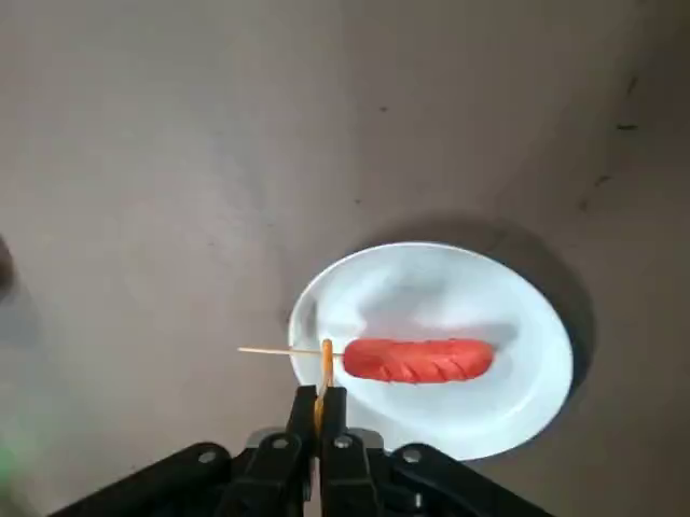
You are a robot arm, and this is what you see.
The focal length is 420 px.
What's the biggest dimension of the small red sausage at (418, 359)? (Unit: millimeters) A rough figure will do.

96 millimetres.

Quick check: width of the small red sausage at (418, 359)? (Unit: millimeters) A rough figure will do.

27 millimetres.

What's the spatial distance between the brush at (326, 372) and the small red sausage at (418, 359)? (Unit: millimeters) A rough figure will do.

104 millimetres.

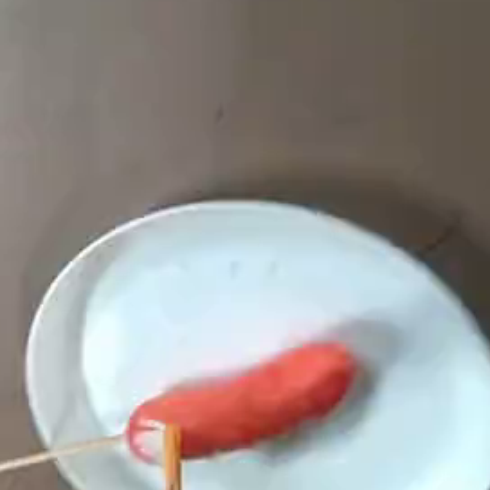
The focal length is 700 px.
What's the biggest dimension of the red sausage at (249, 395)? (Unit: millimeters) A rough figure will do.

92 millimetres.

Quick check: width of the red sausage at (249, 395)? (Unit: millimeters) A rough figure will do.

30 millimetres.

